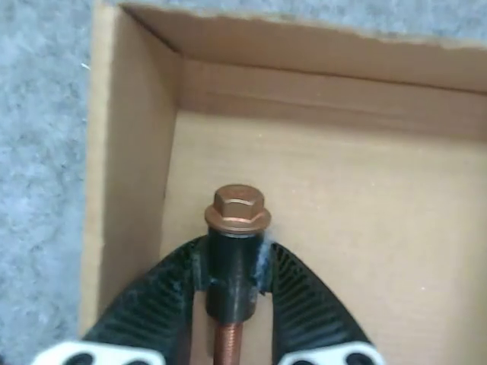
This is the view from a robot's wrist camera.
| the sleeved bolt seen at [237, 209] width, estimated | 2cm |
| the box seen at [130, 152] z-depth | 9cm |
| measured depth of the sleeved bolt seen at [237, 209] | 10cm |
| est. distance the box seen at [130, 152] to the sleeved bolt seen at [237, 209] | 4cm |
